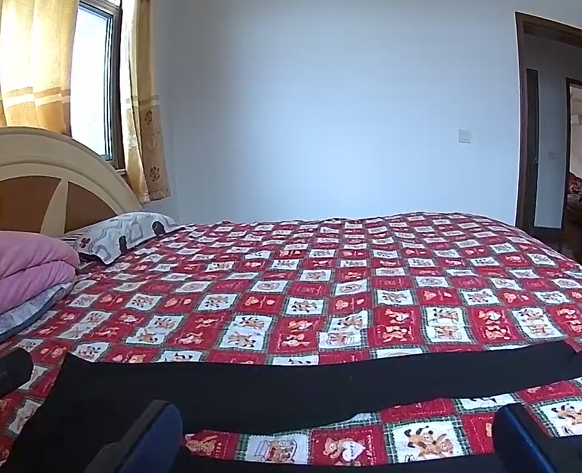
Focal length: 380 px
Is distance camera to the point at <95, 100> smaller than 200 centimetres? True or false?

True

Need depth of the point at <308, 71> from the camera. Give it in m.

2.168 metres

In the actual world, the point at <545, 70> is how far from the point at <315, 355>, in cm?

407.3 centimetres

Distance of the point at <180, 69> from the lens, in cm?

220.3 centimetres

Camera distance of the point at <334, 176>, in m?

2.307 metres

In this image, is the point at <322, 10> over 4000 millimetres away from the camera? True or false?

False

